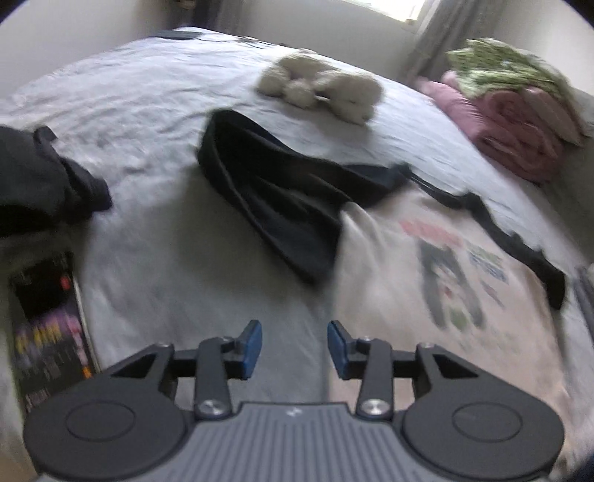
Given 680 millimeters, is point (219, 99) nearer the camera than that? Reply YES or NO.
YES
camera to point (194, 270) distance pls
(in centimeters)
21.9
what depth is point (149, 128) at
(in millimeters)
340
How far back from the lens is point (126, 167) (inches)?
10.8
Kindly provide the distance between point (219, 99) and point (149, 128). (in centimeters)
17.5
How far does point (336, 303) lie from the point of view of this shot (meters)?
0.231
